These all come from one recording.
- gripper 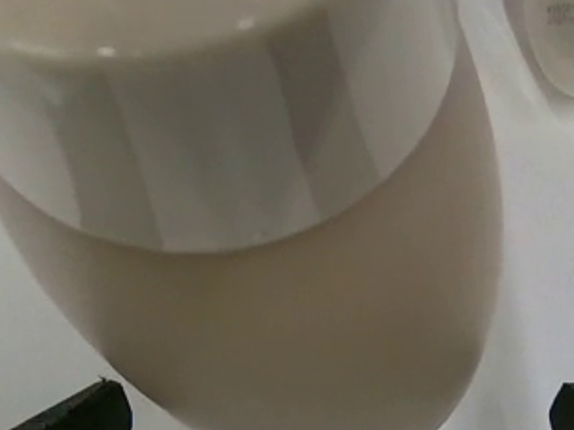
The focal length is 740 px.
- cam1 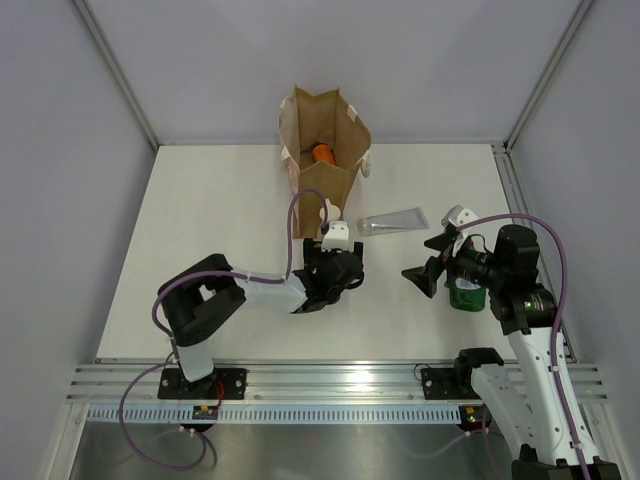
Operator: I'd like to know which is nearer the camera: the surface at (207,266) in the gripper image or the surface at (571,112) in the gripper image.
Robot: surface at (207,266) in the gripper image
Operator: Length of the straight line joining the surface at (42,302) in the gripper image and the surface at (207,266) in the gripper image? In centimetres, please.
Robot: 13.9
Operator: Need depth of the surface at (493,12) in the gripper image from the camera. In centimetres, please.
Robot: 23.9
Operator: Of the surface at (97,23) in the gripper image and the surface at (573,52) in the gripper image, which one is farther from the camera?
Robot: surface at (573,52) in the gripper image
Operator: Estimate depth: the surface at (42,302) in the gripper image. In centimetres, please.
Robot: 21.0
